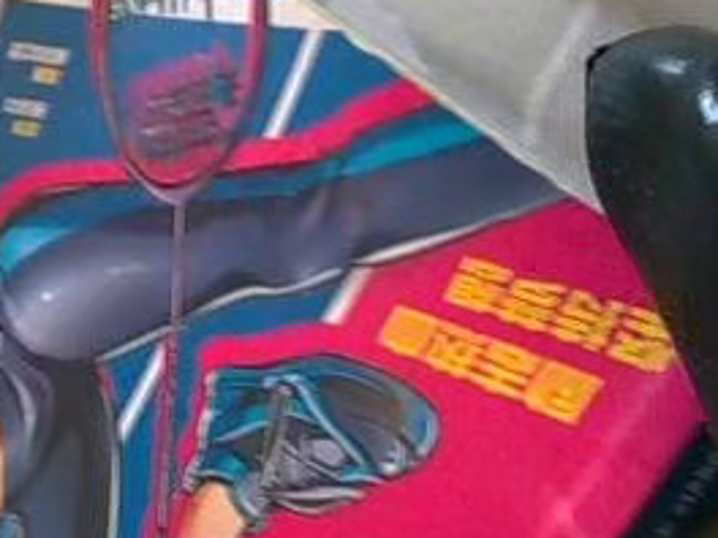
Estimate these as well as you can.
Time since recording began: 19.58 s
In this photo, does the point at (637, 256) lie less than 20cm from the point the shot was taken from? True or false? True
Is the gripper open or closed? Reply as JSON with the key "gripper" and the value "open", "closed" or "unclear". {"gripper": "unclear"}
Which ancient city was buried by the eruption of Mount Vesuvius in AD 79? The Roman city of Pompeii was buried by that eruption.
Report the point-to-point distance between the comic book at (265, 449) and the point at (406, 278). Measure in centimeters. Leave out the unit. 3.1
Compared with the point at (72, 311), is the point at (164, 493) farther from the camera? True or false? False
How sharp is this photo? Quite blurry and low resolution
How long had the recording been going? The recording had been going for 19.58 seconds.
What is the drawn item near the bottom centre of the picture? It is an illustrated sports shoe.
Find the depth of the comic book at (265, 449). Measure in centimeters. Leave out the unit. 14.8
